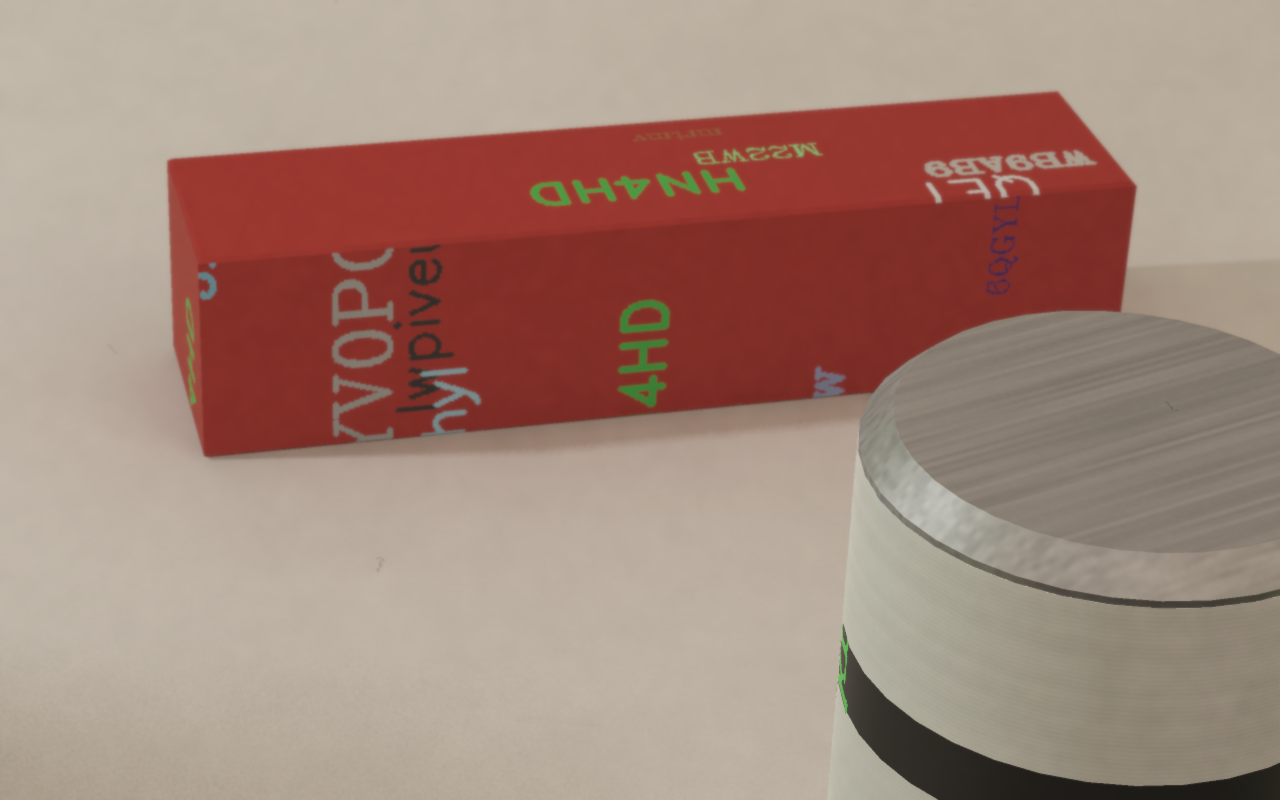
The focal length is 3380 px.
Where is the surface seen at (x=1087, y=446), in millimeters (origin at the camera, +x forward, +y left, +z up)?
(410, -54, -6)

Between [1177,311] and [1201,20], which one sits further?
[1201,20]

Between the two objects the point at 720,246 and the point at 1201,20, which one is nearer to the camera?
the point at 720,246

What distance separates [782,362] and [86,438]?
13.4 centimetres

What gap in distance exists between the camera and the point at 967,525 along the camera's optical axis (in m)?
0.397

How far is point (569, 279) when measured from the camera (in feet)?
2.074

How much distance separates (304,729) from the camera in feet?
1.837

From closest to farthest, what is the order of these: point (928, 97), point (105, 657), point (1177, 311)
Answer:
point (105, 657), point (1177, 311), point (928, 97)

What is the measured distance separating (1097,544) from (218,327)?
26.3cm

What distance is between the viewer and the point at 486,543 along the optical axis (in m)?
0.611

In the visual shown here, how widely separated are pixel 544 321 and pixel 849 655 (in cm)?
22.0

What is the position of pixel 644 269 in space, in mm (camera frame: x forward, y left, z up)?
(635, -1, 25)

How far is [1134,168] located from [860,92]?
69 millimetres

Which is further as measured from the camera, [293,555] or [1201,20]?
[1201,20]

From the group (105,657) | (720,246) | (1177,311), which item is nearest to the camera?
(105,657)

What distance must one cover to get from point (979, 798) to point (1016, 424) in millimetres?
46

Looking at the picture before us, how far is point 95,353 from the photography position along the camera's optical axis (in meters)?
0.665

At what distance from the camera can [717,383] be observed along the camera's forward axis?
652mm

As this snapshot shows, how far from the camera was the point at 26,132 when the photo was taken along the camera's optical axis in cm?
74.8

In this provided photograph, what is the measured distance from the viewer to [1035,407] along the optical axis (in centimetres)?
41.8

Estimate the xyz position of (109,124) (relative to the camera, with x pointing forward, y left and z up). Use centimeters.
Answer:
(75.3, 11.8, 6.1)

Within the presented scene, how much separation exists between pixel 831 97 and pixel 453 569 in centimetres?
21.7

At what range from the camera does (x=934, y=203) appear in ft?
2.112
